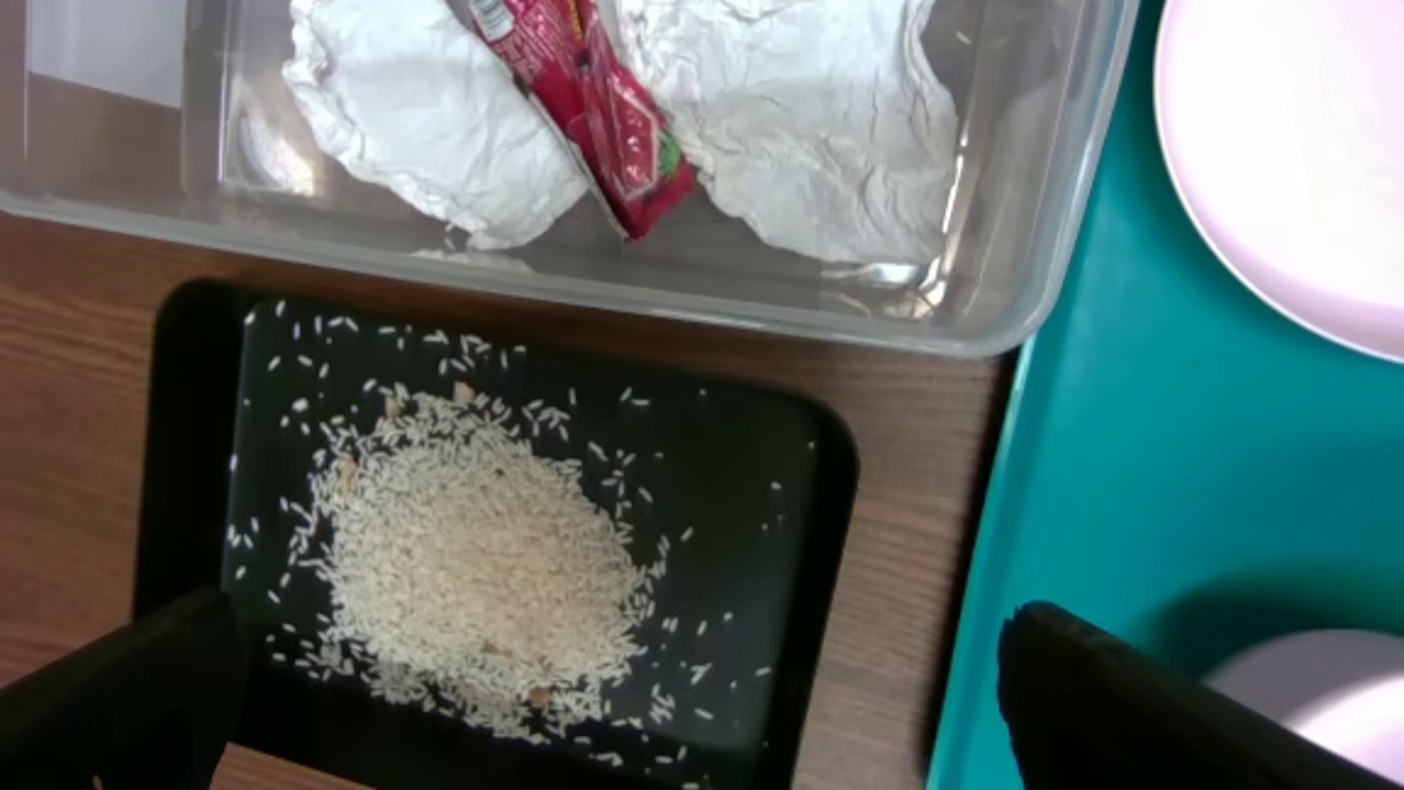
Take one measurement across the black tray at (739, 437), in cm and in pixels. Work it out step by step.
Real size ≈ 27.5 cm
Edges: (145, 505), (819, 636)
Size in pixels = sqrt((819 - 145)^2 + (636 - 505)^2) = 687 px
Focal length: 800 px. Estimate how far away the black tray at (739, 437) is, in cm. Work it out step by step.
Depth = focal length * real size / size in pixels = 800 * 27.5 / 687 = 32.0 cm
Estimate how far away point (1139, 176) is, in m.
0.264
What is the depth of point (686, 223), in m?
0.292
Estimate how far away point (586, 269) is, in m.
0.290
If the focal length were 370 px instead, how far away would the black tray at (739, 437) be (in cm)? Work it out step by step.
Depth = focal length * real size / size in pixels = 370 * 27.5 / 687 = 14.8 cm
